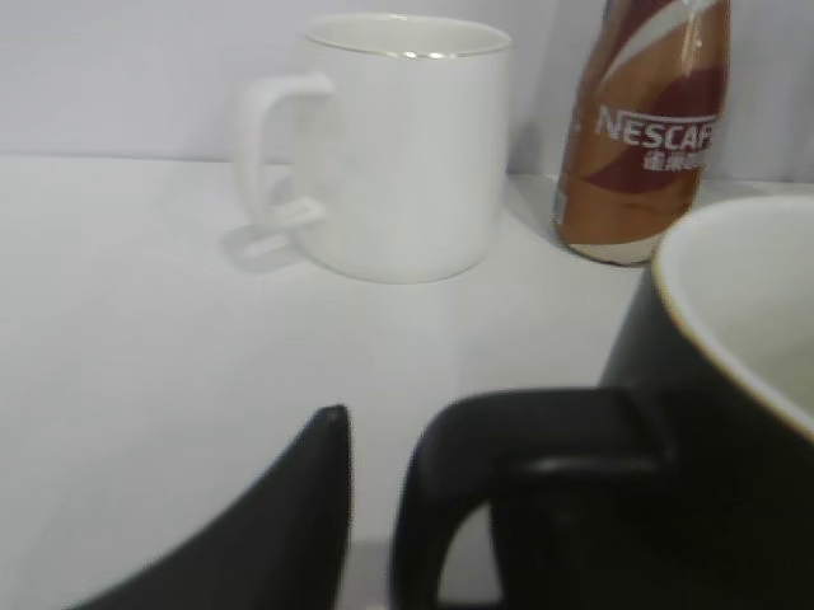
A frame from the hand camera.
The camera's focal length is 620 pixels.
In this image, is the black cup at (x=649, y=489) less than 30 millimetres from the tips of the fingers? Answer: No.
